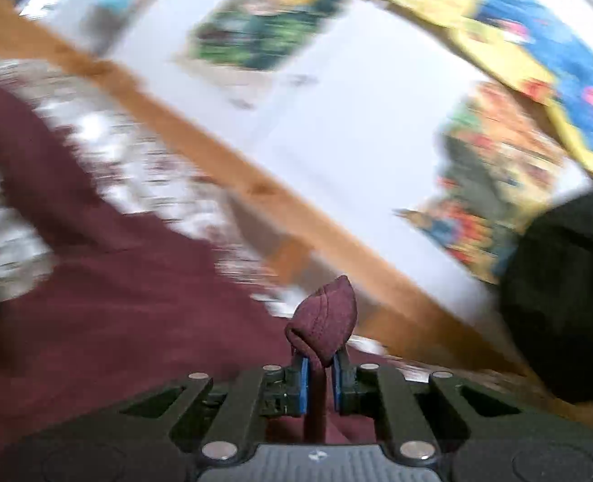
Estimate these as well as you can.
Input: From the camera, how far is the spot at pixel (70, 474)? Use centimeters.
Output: 3.8
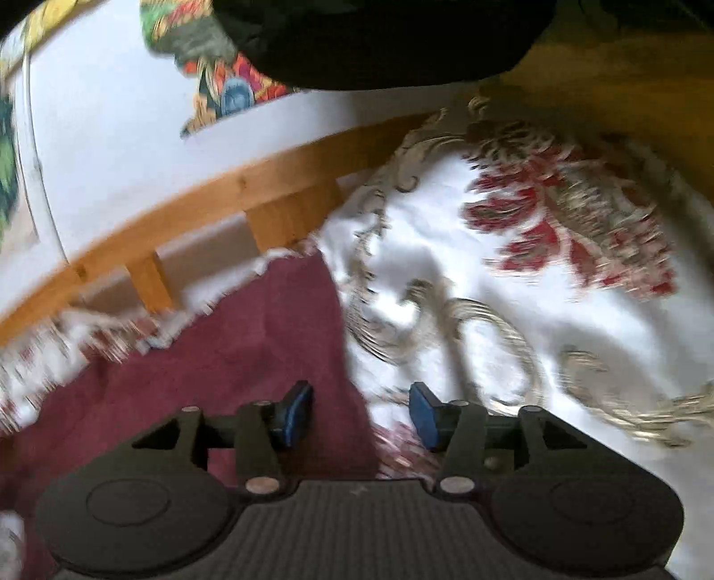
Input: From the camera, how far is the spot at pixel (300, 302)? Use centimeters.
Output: 23.4
